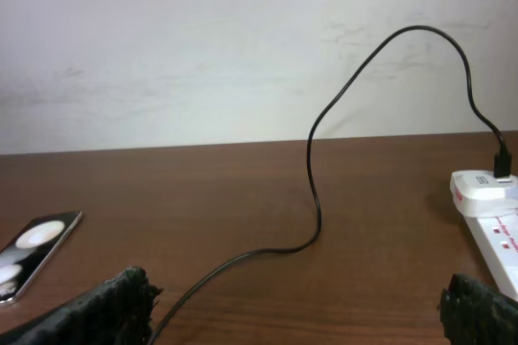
- gripper pushed 400 mm where it points... still short of the socket @ (515, 239)? Write 1 for yes and 0 for no.
- 0
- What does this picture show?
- A black cable runs across a brown wooden table and plugs into a white adapter on a white power strip.
- From fingertips to the charger @ (313, 192), what's the distance?
- approximately 352 mm
- The socket @ (515, 239), left or right of the fingertips, and how much?
- 207 mm to the right
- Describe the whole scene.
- A dark brown table stands against a pale, slightly marked wall. A white power strip with a white adapter is at the right, and a black cable loops up from the adapter and down across the table. At the left edge is a flat dark object with pale round shapes on it, and dark gripper fingers show in the lower corners.
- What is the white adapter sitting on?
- The white adapter is on the white power strip.
